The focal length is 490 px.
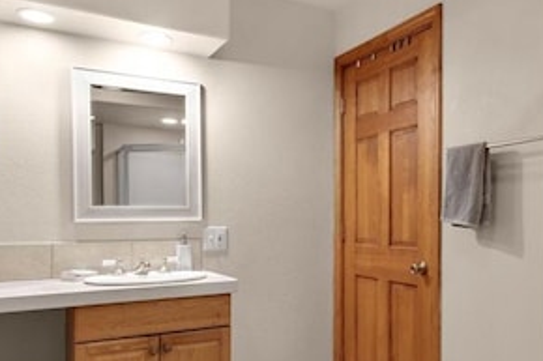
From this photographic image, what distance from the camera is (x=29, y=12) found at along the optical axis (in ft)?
7.54

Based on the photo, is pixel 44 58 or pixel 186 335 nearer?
pixel 186 335

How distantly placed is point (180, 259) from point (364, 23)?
5.34 ft

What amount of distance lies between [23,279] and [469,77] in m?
2.15

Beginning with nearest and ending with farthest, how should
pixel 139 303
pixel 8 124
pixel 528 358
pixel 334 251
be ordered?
pixel 528 358
pixel 139 303
pixel 8 124
pixel 334 251

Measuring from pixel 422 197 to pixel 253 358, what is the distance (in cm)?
132

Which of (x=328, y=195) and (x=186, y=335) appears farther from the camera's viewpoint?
(x=328, y=195)

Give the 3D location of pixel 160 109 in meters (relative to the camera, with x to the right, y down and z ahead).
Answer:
(-0.54, -0.35, 2.66)

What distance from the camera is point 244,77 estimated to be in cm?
284

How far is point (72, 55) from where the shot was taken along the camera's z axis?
2.52 metres

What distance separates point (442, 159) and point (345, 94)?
3.14ft

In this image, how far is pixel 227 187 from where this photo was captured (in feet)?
9.14

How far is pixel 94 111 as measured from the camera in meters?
2.53

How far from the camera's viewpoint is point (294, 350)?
2.86 metres

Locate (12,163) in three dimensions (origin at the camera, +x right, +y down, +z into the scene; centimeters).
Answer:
(-112, -6, 240)

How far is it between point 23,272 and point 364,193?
1709 millimetres

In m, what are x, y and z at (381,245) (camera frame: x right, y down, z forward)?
(0.61, 0.36, 2.62)

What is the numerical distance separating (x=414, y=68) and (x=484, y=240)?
0.98 m

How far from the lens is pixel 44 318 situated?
2.35 metres

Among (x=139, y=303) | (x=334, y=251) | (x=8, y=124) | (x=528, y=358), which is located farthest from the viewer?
(x=334, y=251)

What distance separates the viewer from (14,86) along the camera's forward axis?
2.42 metres

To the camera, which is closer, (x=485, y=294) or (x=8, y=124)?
(x=485, y=294)

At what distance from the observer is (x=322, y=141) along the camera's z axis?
3.00 meters
